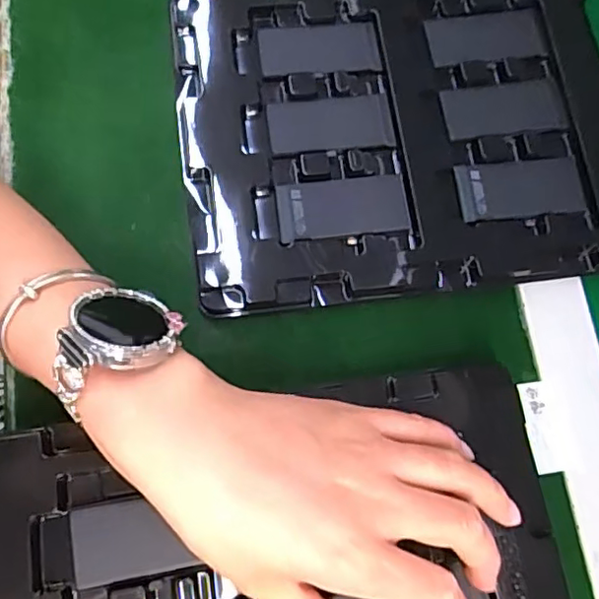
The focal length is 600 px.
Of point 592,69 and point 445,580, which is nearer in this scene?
point 445,580

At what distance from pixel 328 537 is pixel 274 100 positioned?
10.26 inches

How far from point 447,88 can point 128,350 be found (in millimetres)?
270

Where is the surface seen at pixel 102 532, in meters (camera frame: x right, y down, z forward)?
(-0.092, 0.109, 0.278)

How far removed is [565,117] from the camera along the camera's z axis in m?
0.379

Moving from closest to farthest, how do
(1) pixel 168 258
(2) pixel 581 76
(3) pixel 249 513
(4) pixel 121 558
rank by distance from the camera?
(3) pixel 249 513 → (4) pixel 121 558 → (1) pixel 168 258 → (2) pixel 581 76

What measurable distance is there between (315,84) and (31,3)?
20.1 cm

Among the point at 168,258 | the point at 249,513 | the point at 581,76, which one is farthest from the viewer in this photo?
the point at 581,76

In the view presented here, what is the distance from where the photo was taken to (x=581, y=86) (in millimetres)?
385

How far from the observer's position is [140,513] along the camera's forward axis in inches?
11.11

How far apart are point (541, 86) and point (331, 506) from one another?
303 mm

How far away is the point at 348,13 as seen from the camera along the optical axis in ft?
1.287

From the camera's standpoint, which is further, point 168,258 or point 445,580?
point 168,258

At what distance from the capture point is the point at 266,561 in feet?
0.764

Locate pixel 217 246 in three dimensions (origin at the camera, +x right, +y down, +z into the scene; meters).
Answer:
(-0.047, -0.030, 0.340)

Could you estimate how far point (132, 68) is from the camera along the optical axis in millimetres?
391

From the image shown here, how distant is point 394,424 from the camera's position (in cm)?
26.9

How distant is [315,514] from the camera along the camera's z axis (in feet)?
0.755

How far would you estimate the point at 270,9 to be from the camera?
1.265 feet

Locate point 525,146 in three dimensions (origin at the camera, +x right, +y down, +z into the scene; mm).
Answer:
(142, -96, 374)

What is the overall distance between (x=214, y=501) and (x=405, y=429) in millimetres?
91

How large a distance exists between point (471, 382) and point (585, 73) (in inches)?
8.97

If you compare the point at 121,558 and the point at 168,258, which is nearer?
the point at 121,558
